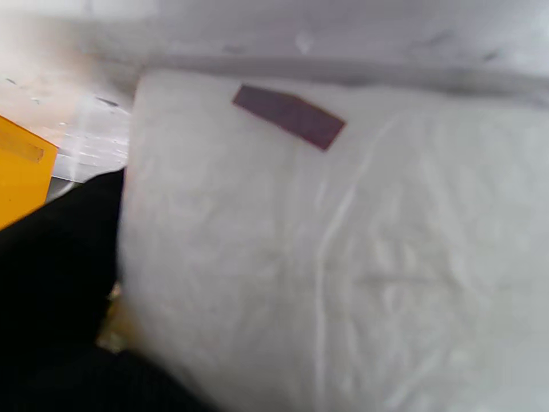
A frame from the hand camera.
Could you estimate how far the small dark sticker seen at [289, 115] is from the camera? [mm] 53 mm
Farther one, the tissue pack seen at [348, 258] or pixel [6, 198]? pixel [6, 198]
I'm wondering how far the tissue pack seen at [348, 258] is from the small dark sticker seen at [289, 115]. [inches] 1.0 in
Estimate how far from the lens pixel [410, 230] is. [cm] 4.6 cm
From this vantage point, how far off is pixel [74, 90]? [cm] 8.8 cm
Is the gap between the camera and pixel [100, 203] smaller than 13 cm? yes
